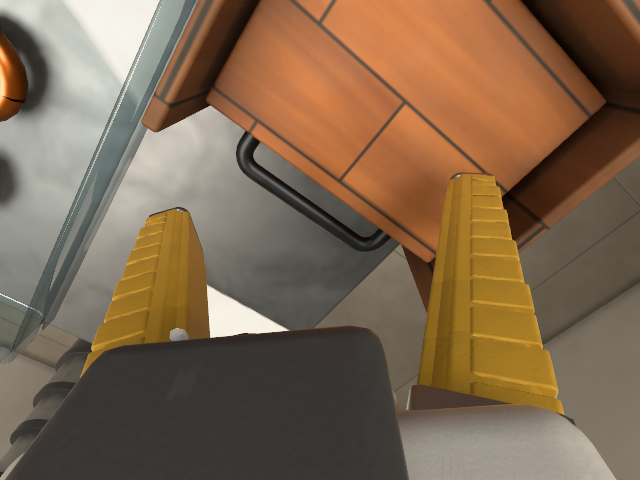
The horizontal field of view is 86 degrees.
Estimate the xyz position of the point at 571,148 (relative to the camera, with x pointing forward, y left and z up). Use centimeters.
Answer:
(17.2, -12.7, 4.6)

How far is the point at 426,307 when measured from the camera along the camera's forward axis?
19.7 centimetres

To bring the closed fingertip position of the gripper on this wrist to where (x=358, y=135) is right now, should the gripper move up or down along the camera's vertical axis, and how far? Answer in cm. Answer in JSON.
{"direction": "up", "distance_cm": 4.1}

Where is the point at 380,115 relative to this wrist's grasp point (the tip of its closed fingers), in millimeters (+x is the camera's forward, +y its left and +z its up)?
(-2, -31, 49)

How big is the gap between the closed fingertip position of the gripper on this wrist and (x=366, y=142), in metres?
0.045

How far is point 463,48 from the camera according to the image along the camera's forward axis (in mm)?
153

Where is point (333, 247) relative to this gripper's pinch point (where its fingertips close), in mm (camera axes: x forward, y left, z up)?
(109, -12, -18)

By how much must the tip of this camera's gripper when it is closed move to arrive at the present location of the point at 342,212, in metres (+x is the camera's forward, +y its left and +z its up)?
(0.094, -0.018, 0.009)

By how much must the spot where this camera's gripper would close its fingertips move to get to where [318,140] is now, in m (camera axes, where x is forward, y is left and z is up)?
(0.005, 0.000, 0.039)

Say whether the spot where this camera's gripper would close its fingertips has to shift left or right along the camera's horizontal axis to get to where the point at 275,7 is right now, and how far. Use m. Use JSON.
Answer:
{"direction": "left", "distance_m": 0.018}

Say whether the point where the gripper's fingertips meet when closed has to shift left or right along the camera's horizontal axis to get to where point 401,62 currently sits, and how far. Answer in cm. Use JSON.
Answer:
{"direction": "right", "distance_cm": 3.8}

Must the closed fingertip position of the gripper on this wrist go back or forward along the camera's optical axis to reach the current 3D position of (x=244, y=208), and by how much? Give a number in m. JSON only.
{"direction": "forward", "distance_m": 0.094}

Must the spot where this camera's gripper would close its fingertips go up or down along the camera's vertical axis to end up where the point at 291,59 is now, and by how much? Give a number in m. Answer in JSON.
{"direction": "up", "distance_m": 0.071}

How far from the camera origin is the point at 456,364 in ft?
0.218

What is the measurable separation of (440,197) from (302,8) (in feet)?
0.373

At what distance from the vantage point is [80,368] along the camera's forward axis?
677 mm

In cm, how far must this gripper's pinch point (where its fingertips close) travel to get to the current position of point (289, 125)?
4.8

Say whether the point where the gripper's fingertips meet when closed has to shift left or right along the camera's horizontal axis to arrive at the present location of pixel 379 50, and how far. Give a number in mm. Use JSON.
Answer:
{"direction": "right", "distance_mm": 28}

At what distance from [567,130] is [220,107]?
172 millimetres

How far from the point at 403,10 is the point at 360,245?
0.413ft
